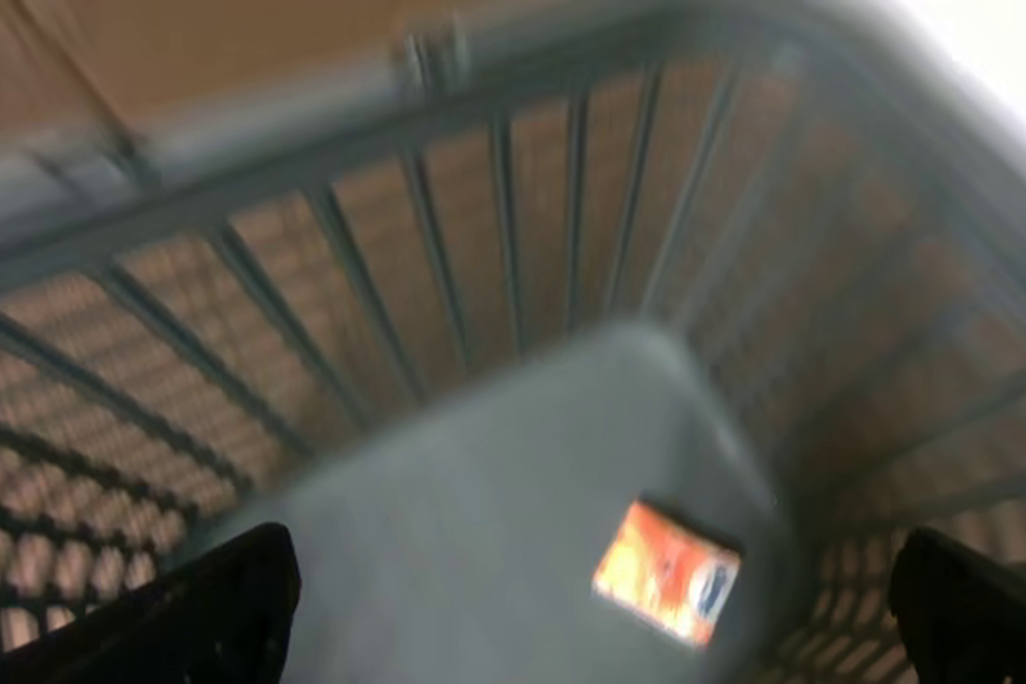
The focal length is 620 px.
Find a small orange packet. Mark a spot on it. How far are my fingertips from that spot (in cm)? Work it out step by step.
Where the fingertips would meet: pixel (585, 561), depth ~ 9.5 cm
Small orange packet: pixel (665, 572), depth ~ 36.6 cm
Ahead = object depth - fingertip depth = 36.6 - 9.5 = 27.1 cm
Right of the fingertips ~ 4.5 cm
Down from the fingertips ~ 10.3 cm
Distance = sqrt(ahead**2 + right**2 + down**2) = sqrt(27.1**2 + 4.5**2 + 10.3**2) = 29.3 cm
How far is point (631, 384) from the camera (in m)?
0.436
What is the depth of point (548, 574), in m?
0.375
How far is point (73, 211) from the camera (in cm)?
20.7
